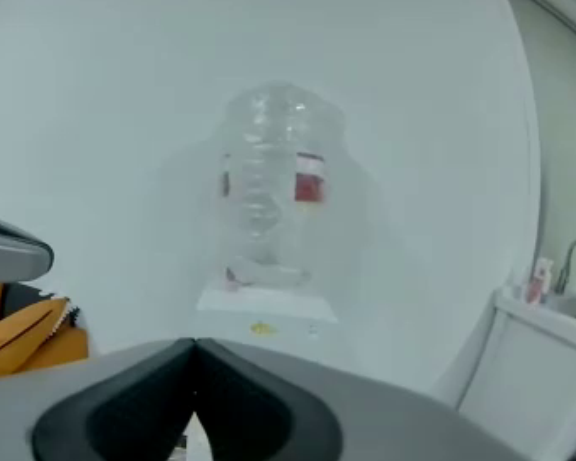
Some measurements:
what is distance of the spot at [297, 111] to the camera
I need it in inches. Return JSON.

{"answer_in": 21.2}

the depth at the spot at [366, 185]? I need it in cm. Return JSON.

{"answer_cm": 82.6}

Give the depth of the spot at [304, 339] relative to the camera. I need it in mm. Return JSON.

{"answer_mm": 528}

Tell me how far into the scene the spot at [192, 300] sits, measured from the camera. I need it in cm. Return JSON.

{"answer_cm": 76.3}

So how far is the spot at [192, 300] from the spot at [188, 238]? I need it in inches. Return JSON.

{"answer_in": 8.1}

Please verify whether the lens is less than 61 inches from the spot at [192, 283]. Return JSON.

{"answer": true}

